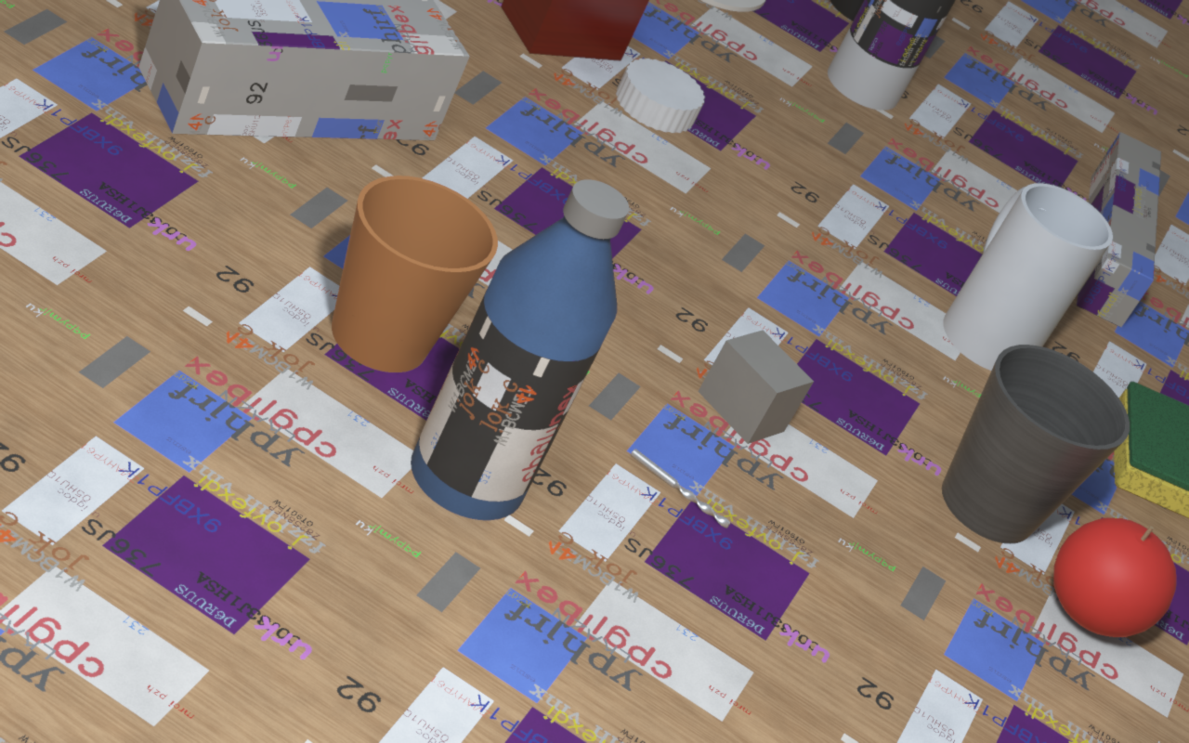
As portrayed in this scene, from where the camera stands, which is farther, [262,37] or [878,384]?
[878,384]

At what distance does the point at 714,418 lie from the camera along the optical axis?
53.47 inches

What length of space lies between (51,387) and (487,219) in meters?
0.26

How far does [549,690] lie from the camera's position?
113.6cm

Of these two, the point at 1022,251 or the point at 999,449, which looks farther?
the point at 1022,251

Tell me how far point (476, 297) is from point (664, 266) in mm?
156

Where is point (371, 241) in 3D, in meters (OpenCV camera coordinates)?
(-0.120, -0.070, 1.218)

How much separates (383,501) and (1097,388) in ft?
1.49

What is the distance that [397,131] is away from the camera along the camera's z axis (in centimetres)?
144.5

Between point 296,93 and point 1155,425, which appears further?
point 1155,425

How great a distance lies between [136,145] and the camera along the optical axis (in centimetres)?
134.3

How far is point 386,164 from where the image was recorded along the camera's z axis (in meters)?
1.43

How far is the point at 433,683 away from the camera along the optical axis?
1110 millimetres

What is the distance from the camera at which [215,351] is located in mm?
1232

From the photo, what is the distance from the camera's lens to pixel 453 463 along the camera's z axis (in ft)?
3.91

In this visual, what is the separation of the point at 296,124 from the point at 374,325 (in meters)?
0.21

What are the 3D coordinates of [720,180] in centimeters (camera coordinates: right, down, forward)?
(8.7, -13.2, 156.5)
